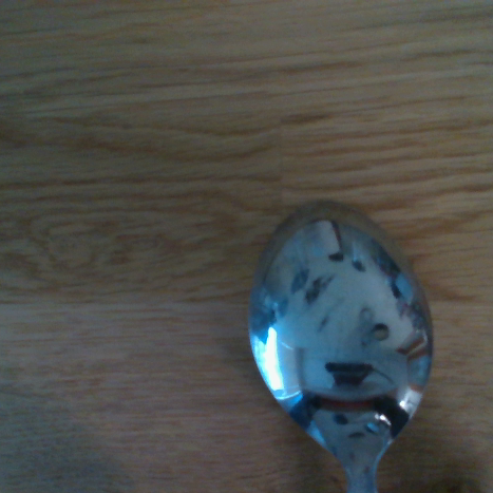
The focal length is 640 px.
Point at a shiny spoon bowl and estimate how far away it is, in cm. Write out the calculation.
Location: (341, 322)
Opposite edges: (274, 232), (406, 423)
Apparent span = sqrt((406 - 274)^2 + (423 - 232)^2) = 232 px
Actual span: about 5.8 cm
Depth = focal length * actual span / apparent span = 640 * 5.8 / 232 = 16.0 cm
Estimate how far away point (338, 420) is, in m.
0.151
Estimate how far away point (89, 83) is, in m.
0.188
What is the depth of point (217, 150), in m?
0.184
